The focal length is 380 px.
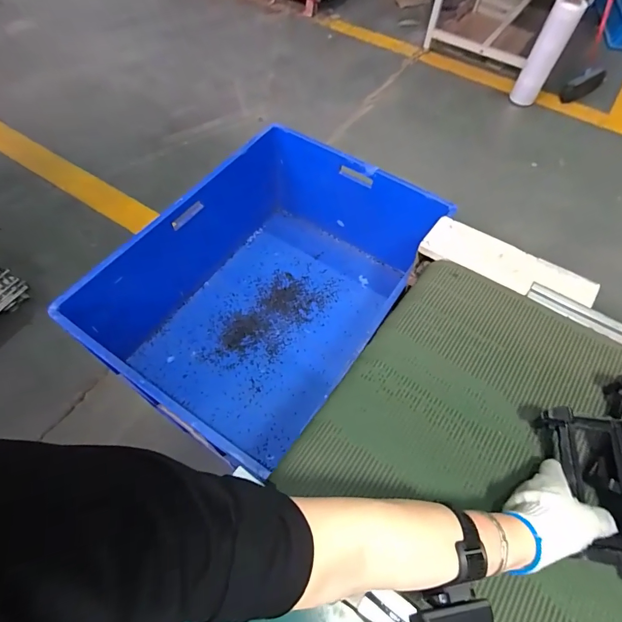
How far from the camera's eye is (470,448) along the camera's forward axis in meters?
0.533

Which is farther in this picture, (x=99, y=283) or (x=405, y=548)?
(x=99, y=283)

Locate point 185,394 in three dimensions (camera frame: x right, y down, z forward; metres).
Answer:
(-0.340, 0.226, 1.041)

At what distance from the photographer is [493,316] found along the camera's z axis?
652 millimetres

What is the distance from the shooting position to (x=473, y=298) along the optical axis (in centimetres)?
67.1

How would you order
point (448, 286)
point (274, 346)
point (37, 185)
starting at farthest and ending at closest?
point (37, 185)
point (274, 346)
point (448, 286)

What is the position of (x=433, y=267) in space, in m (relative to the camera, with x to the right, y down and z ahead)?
(0.235, -0.084, 0.737)

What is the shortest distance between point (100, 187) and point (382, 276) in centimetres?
145.7

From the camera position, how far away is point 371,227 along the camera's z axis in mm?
1200

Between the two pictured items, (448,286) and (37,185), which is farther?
(37,185)

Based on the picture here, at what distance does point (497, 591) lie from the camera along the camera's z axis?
451mm

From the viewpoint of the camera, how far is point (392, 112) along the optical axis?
221.8 centimetres

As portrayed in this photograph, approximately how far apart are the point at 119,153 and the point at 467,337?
202.0 cm

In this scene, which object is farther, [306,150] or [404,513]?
[306,150]

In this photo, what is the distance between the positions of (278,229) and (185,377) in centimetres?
57.9

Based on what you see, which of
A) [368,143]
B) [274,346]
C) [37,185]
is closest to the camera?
[274,346]

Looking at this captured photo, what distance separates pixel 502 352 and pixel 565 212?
153.9 cm

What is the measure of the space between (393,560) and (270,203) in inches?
45.26

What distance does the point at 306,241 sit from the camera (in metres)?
1.308

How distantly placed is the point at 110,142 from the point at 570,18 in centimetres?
242.0

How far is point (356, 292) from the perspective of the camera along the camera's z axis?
3.991 feet

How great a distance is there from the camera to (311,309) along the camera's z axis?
1.194 meters

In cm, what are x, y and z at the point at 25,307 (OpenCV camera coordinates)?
(-112.5, -1.5, 151.3)
